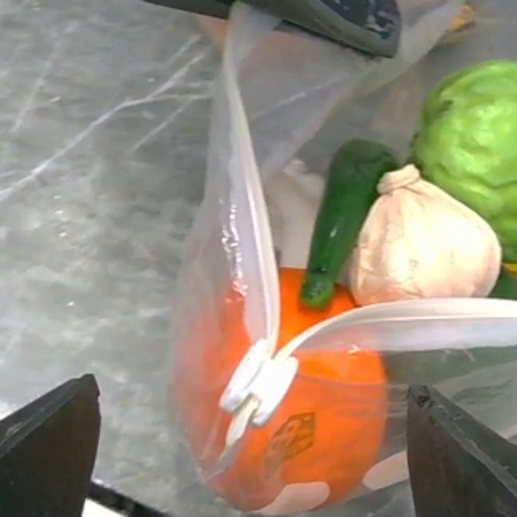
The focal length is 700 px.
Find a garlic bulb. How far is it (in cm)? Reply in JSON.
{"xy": [426, 255], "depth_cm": 20.6}
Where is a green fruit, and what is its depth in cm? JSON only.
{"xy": [501, 147], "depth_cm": 22.9}
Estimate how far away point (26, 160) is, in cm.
42.1
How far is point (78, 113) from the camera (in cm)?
43.9
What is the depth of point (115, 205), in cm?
41.5
